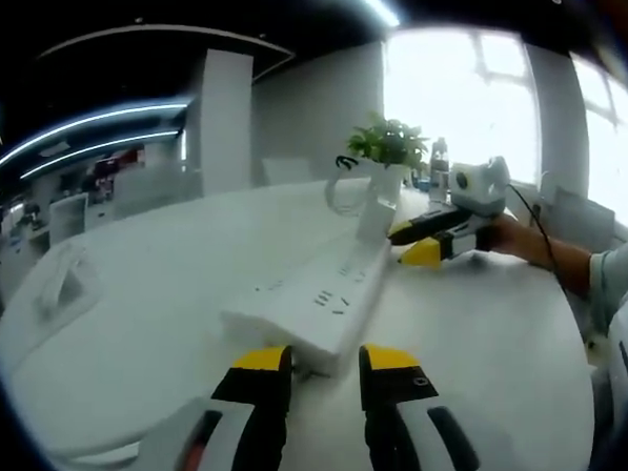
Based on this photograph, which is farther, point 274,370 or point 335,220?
point 335,220

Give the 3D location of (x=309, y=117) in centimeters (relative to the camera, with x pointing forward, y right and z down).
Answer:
(264.9, -6.3, -156.1)

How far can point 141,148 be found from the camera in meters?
3.438

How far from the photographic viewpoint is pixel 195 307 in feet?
0.644

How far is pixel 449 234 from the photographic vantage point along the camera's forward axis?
0.803 ft

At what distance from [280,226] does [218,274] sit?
209mm

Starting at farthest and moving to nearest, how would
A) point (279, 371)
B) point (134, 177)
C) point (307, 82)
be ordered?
point (307, 82) > point (134, 177) > point (279, 371)

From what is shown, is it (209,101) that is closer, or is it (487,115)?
(487,115)

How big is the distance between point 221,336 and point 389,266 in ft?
0.708

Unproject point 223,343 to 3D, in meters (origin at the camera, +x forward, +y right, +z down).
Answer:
(0.154, -0.073, 0.086)

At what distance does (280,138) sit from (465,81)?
8.388ft

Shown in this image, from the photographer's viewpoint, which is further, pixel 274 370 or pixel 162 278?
pixel 162 278

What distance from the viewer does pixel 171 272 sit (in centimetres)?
26.4

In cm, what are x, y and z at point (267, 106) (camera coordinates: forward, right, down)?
(304.7, -73.6, -203.6)

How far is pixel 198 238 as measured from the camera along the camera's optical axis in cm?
40.1

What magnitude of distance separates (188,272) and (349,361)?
237 millimetres

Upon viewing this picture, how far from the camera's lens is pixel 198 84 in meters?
2.021

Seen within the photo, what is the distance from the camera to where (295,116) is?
2779mm

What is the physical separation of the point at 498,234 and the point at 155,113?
16.180ft

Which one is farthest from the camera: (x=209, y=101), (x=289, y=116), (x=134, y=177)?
(x=289, y=116)

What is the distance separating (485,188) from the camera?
22.8 centimetres

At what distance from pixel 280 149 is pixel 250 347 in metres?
3.303

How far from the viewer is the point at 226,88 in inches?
85.76
